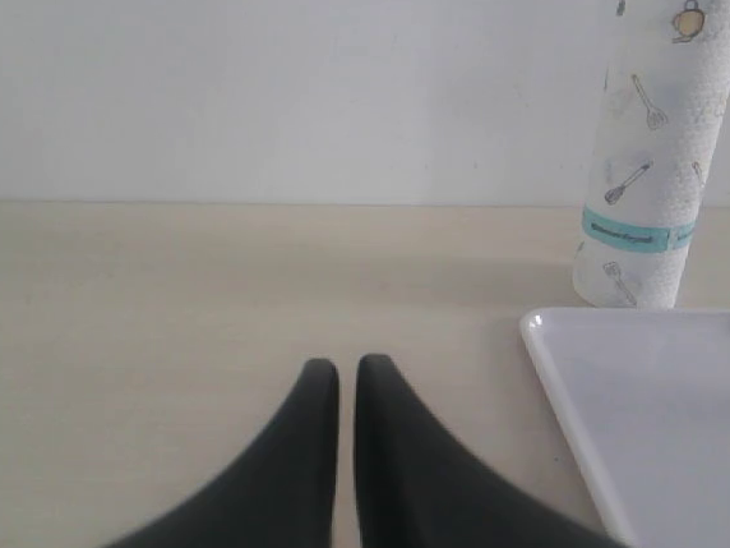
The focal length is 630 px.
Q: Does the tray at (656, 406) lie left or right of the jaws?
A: right
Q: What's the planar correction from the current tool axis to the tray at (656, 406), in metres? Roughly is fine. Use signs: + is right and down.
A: (0.20, 0.16)
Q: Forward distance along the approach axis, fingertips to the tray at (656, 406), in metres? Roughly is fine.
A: 0.25
